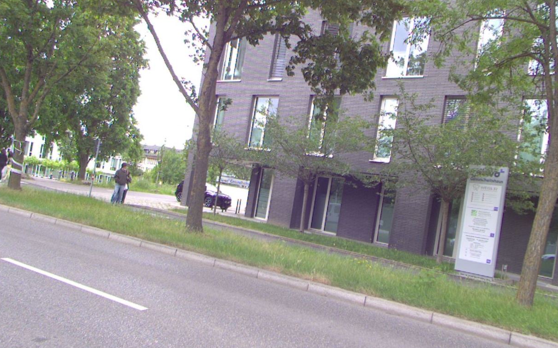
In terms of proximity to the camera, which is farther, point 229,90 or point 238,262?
point 229,90

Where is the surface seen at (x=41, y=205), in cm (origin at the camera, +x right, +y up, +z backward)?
(-679, -87, -1279)

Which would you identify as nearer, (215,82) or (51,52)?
(215,82)

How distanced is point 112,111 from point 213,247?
91.6 feet

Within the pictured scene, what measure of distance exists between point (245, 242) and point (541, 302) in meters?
6.68

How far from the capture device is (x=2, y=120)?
1121 inches

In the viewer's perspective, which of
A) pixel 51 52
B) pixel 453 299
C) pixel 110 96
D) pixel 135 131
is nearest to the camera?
pixel 453 299

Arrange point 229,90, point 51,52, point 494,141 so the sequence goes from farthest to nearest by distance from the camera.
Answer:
1. point 229,90
2. point 51,52
3. point 494,141

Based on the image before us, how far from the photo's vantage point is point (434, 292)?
7171mm

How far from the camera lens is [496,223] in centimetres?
1237

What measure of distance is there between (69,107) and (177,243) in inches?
1083

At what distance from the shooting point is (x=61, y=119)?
33143mm

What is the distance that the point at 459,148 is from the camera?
46.0ft

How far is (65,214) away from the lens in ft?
37.7

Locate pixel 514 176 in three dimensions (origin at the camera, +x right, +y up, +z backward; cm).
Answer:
(675, -6, -1306)

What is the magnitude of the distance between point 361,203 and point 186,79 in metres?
11.3

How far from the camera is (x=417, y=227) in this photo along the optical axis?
17.7 meters

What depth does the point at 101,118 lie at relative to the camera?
32.8 m

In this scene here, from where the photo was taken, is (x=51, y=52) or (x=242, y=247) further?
(x=51, y=52)

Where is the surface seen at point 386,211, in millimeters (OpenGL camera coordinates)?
(4843, -1643, -20400)

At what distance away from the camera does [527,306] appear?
302 inches

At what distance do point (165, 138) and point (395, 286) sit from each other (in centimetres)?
3662

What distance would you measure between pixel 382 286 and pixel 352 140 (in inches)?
368
